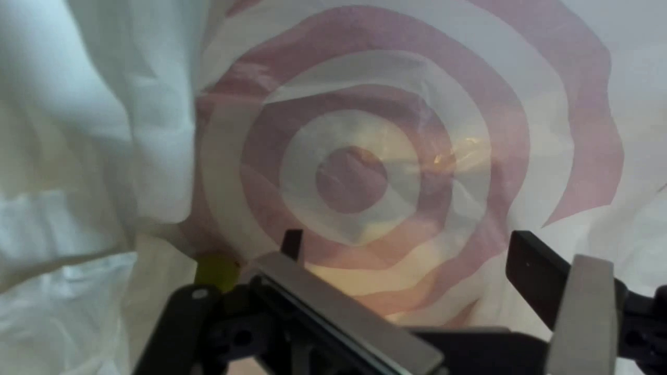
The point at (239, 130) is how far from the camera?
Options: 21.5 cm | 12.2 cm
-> 21.5 cm
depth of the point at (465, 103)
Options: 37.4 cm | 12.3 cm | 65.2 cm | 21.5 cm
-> 21.5 cm
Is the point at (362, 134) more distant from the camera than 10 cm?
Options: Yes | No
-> Yes
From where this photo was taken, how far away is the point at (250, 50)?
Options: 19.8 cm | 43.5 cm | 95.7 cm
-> 19.8 cm
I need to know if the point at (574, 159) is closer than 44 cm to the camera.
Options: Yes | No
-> Yes
